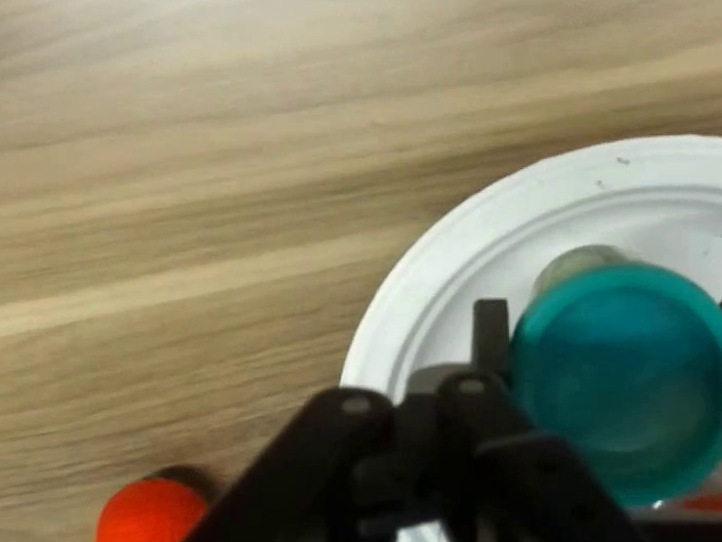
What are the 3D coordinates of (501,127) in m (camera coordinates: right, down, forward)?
(0.047, -0.048, 0.245)

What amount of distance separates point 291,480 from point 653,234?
18.2 centimetres

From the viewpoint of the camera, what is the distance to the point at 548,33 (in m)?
0.23

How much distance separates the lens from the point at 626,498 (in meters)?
0.15

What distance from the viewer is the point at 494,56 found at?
23.7 cm

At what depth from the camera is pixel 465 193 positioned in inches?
10.02

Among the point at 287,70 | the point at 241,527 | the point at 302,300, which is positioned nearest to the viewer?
the point at 241,527

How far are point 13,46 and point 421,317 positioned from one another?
0.526 feet

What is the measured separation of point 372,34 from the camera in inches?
9.53

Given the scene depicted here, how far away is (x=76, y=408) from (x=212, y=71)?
14.2 cm

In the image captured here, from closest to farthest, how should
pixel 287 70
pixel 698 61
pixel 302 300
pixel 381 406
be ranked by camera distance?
pixel 381 406 → pixel 698 61 → pixel 287 70 → pixel 302 300

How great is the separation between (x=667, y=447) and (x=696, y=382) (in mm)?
15

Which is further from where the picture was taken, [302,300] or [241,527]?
[302,300]

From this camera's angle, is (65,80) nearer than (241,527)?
No

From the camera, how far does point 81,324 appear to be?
29.6cm

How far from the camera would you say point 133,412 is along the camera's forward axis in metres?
0.31

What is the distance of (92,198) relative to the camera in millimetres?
279

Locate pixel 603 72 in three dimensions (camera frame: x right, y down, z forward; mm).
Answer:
(78, -64, 232)

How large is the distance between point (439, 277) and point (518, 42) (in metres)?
0.08

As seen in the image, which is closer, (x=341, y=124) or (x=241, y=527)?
(x=241, y=527)

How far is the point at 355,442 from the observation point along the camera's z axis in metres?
0.11

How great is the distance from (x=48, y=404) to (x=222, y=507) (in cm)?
23.3

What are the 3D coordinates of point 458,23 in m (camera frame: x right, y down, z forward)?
(0.031, -0.079, 0.236)
